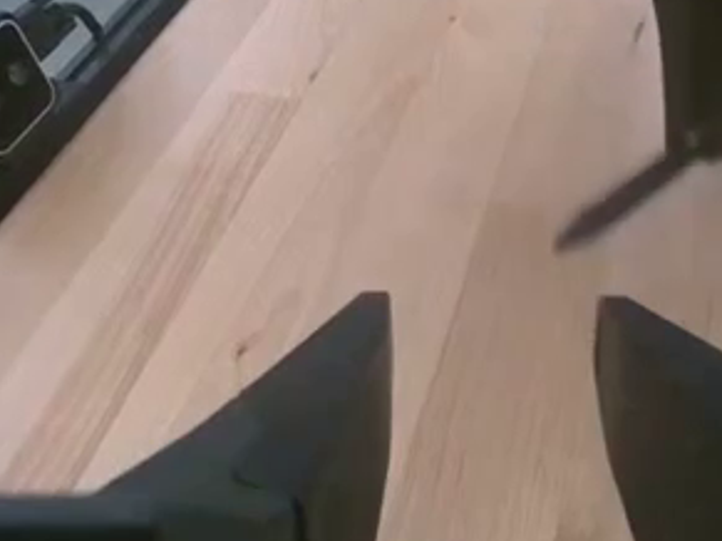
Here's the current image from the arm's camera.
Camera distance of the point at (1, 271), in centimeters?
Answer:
31.4cm.
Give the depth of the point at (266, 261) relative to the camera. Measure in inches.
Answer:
11.8in.
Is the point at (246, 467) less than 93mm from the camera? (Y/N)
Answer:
Y.
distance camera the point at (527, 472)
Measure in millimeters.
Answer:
234mm.
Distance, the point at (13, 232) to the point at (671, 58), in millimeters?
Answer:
253mm.
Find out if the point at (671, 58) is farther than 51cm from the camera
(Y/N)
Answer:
N.
